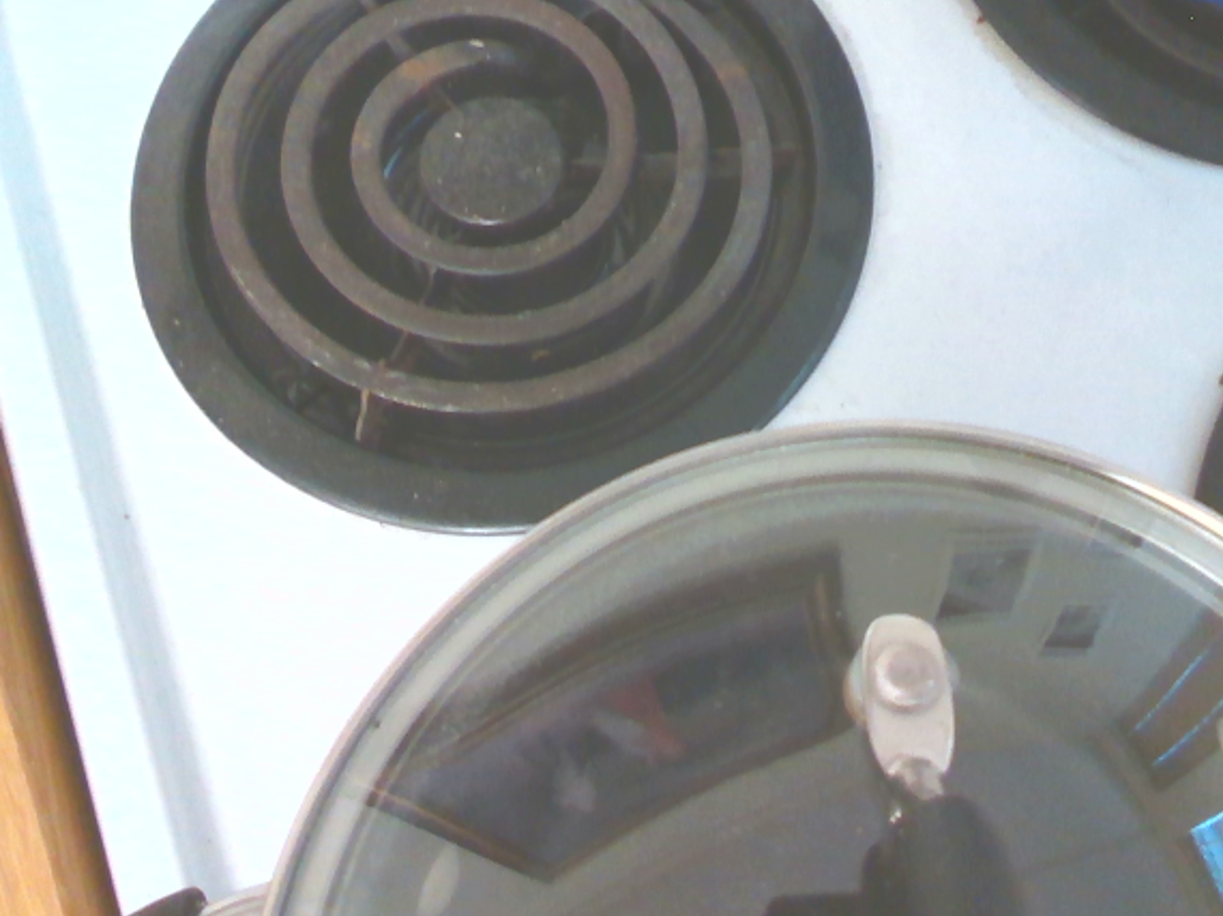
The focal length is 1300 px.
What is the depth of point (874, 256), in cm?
32.2
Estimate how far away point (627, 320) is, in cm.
31.0
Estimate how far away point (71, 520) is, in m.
0.301
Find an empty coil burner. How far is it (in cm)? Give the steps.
Position in the image: (498, 202)
Opposite edges: (136, 229), (867, 229)
Apparent span = 867 - 136 = 731 px
Real span ~ 17.7 cm
Depth = focal length * real span / apparent span = 1300 * 17.7 / 731 = 31.5 cm
